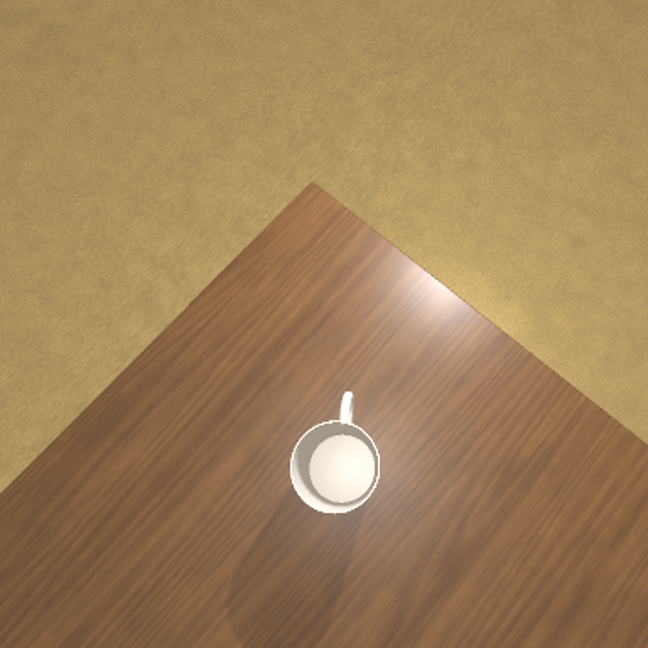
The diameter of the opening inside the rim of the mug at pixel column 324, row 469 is 8.9 cm.
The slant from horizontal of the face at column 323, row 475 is 0 degrees.
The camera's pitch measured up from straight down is 17 degrees.
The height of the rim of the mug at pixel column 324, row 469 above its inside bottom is 10.7 cm.
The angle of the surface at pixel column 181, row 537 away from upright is 90 degrees.
